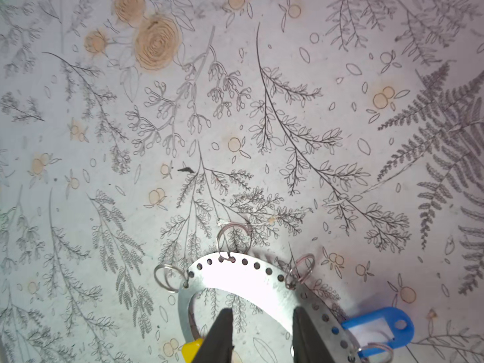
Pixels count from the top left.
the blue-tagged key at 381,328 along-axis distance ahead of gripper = 18 millimeters
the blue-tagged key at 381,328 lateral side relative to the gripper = right
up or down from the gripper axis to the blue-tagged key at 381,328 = down
